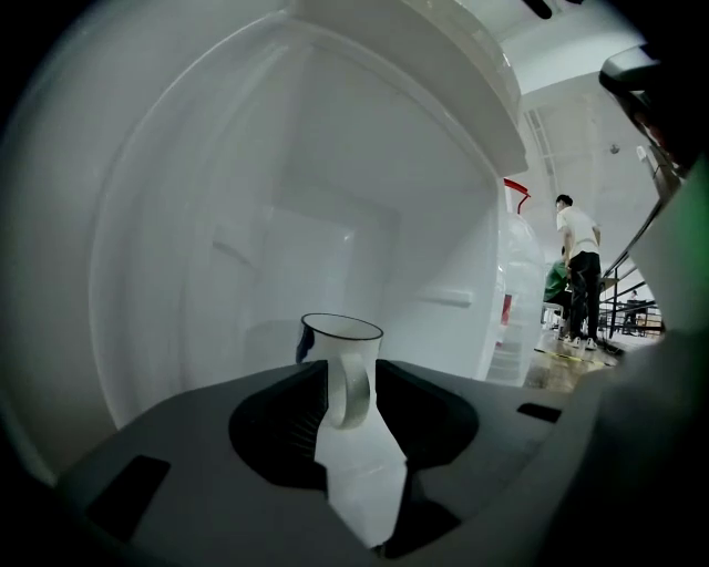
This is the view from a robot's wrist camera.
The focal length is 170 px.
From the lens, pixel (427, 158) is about 15cm away.
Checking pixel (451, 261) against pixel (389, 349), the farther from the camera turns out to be pixel (389, 349).
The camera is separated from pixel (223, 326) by 17cm.
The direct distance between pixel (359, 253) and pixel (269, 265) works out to 13cm.
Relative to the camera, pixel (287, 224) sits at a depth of 20cm.
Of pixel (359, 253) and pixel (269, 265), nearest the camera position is pixel (269, 265).
